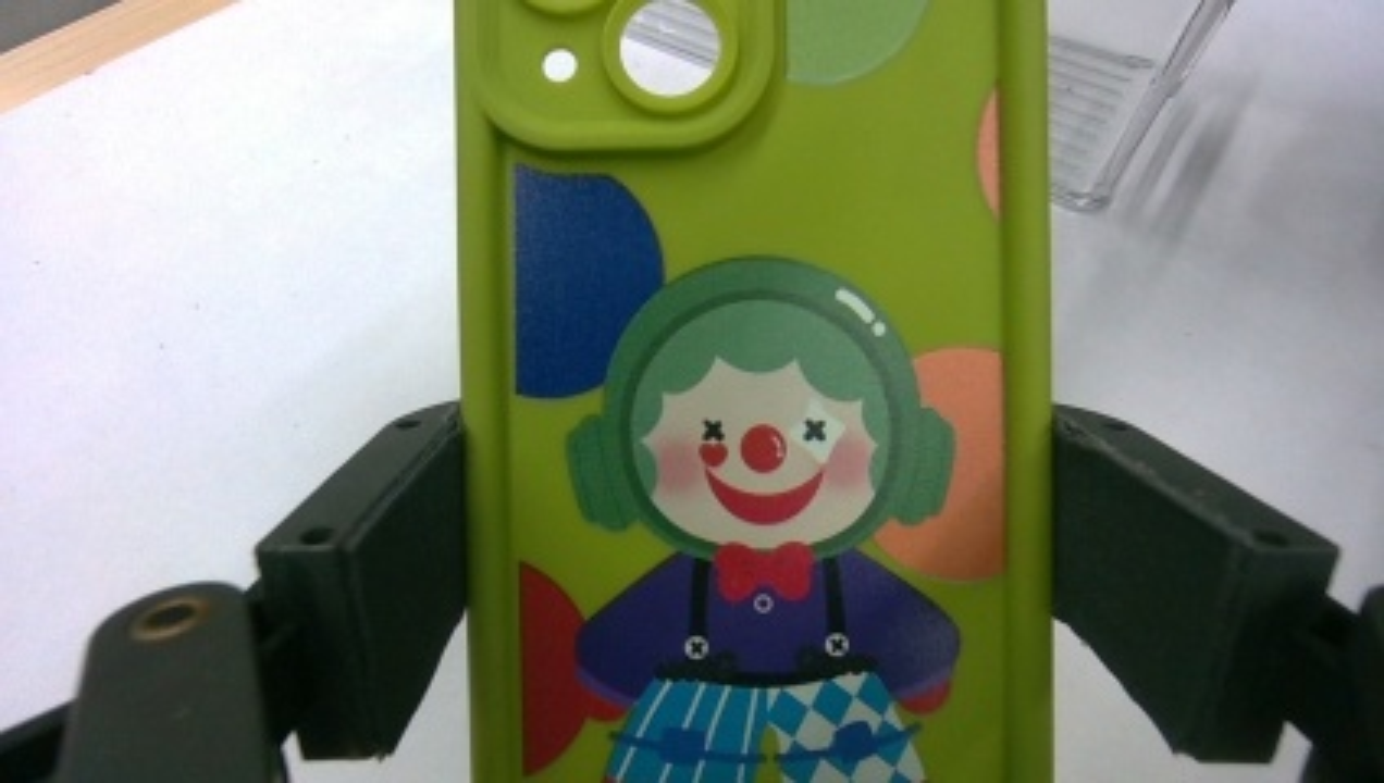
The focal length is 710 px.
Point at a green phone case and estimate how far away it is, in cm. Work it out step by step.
Location: (755, 216)
Opposite edges: (465, 391), (1046, 391)
Size in the image = 1046 - 465 = 581 px
Actual size ≈ 6.7 cm
Depth = focal length × actual size / size in the image = 710 × 6.7 / 581 = 8.2 cm
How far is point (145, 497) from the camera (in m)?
0.184
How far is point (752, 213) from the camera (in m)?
0.081
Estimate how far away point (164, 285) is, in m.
0.226
